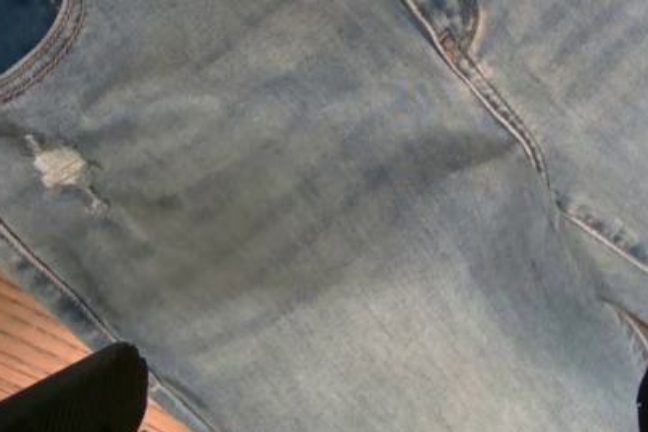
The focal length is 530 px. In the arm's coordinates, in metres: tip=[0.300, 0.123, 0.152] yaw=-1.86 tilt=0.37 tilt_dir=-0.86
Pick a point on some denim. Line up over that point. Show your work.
Denim: at (392, 139)
Going straight down, the gripper lands at: (325, 210)
Error right in the picture: about 0.032 m
Error up in the picture: about 0.033 m
Picture right, in the arm's axes = (cos(yaw), sin(yaw)) = (cos(-1.86), sin(-1.86)) = (-0.285, -0.958)
Picture up, in the arm's axes = (-sin(yaw), cos(yaw)) = (0.958, -0.285)
Move = error right * picture right + error up * picture up = 0.032 * (-0.285, -0.958) + 0.033 * (0.958, -0.285) = (0.022, -0.040) m
New position = tip + move = (0.300, 0.123) + (0.022, -0.040) = (0.322, 0.083) m
Length of the move = sqrt(0.022^2 + (-0.040)^2) = 0.046 m
Already lined up (within 0.02 m)? 0.046 >= 0.02, so no
